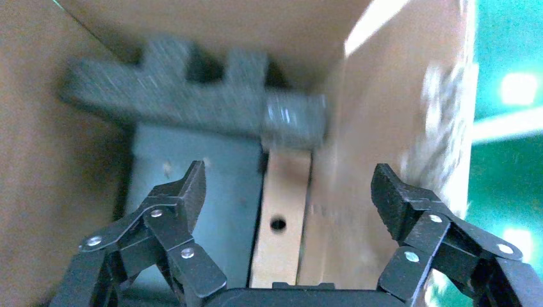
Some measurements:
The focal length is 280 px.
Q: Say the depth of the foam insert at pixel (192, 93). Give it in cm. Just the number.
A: 26.2
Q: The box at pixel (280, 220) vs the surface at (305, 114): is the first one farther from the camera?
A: Yep
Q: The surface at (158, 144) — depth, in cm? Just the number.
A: 32.9
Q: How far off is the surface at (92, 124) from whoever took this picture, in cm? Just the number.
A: 29.5
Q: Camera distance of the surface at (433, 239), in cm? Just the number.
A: 9.3
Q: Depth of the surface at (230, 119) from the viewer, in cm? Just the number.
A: 26.2
